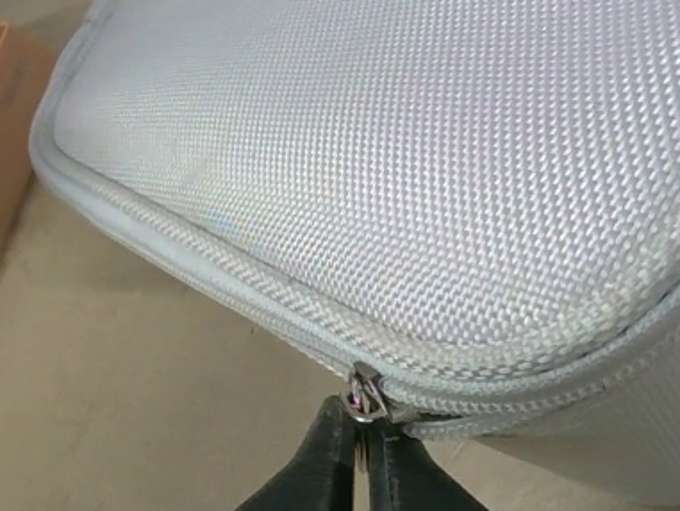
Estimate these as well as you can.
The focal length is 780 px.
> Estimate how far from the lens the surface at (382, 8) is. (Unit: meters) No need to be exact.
0.15 m
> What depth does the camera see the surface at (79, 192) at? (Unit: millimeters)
197 mm
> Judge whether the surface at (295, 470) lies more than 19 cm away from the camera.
no
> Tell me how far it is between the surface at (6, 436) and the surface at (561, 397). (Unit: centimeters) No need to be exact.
33 cm
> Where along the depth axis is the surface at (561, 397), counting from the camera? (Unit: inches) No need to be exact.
4 in
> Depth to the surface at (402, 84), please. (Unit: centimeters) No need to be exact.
14 cm
